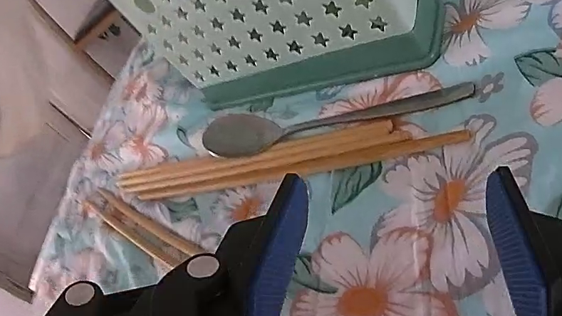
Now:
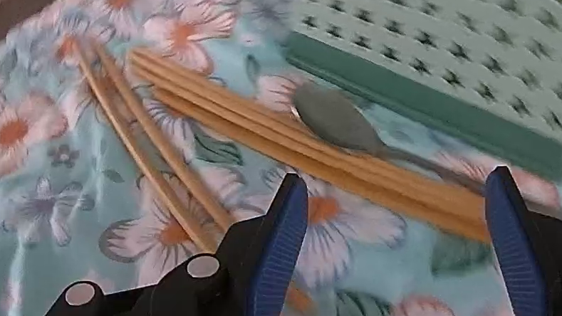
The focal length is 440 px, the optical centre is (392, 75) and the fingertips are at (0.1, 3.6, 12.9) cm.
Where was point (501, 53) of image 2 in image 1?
[299, 7]
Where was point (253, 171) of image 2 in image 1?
[205, 208]
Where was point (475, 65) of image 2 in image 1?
[296, 28]
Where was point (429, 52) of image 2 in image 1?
[266, 41]
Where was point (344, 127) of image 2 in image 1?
[249, 136]
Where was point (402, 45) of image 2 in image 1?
[250, 49]
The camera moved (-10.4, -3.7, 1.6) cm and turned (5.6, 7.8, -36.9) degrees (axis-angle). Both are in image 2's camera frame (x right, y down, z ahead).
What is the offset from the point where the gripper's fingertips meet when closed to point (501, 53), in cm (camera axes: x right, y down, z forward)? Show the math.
Match in image 1: (299, 7)
Lens distortion: small
Corrected for the turn = (299, 7) rotated by (-5.6, -7.8, 36.9) degrees = (288, -15)
Parallax in x = 288 − 501 = -213 px
Pixels from centre = 288 − 392 = -104 px
Depth = (focal length × move right − pixels from centre × move ahead) ÷ parallax = (440 × (-10.4) − (-104) × 1.6) ÷ (-213) = (-4576 − (-166.4)) ÷ (-213) = -4409.6 ÷ (-213) = 20.7 cm
Right of the camera ≈ 5.3 cm
Down from the camera ≈ -1.1 cm
Offset = (right, down, depth) − fingertips = (5.3, -1.1, 20.7) − (0.1, 3.6, 12.9) = (5.2, -4.7, 7.8) cm
Between the fingers? no
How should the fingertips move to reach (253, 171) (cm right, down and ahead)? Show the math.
Match in image 1: (205, 208)
Lens distortion: too large to triangulate
Estimated depth ≈ 19.1 cm
Right of the camera ≈ -6.4 cm
Down from the camera ≈ 4.4 cm
Offset = (right, down, depth) − fingertips = (-6.4, 4.4, 19.1) − (0.1, 3.6, 12.9) = (-6.5, 0.8, 6.2) cm
Between the fingers? no
